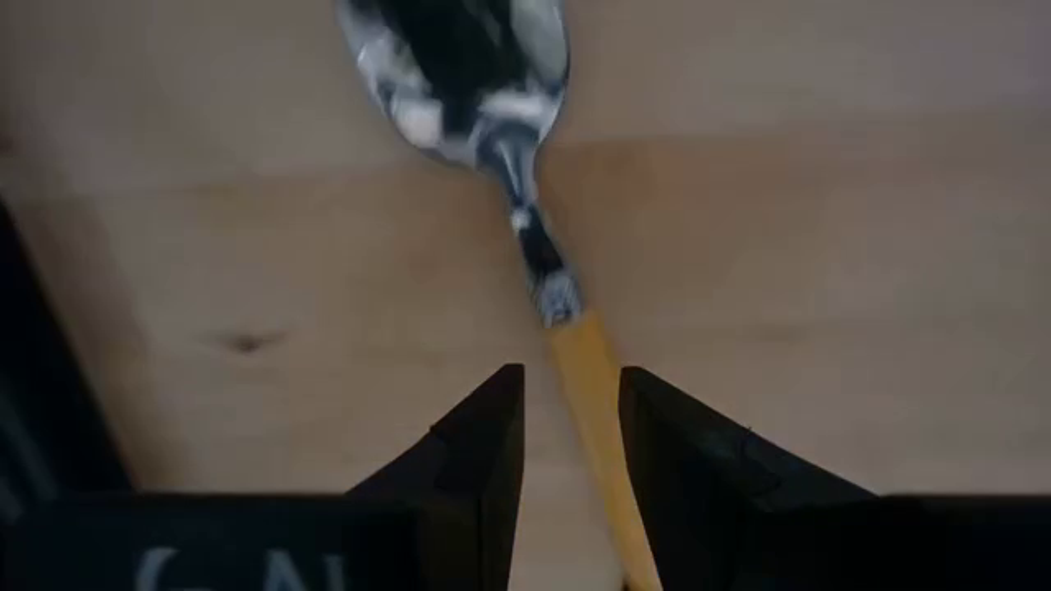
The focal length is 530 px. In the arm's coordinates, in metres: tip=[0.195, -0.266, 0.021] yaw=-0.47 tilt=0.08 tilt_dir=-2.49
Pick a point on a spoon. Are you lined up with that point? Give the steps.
Spoon: at (493, 148)
Going straight down, the gripper lands at: (573, 333)
Error right in the picture: about -0.019 m
Error up in the picture: about 0.045 m
Picture right, in the arm's axes = (cos(yaw), sin(yaw)) = (cos(-0.47), sin(-0.47)) = (0.892, -0.453)
Picture up, in the arm's axes = (-sin(yaw), cos(yaw)) = (0.453, 0.892)
Move = error right * picture right + error up * picture up = -0.019 * (0.892, -0.453) + 0.045 * (0.453, 0.892) = (0.003, 0.049) m
Goal = tip + move = (0.195, -0.266) + (0.003, 0.049) = (0.198, -0.217) m
Distance to move = sqrt(0.003^2 + 0.049^2) = 0.049 m
Lined up (within 0.02 m)? 0.049 >= 0.02, so no
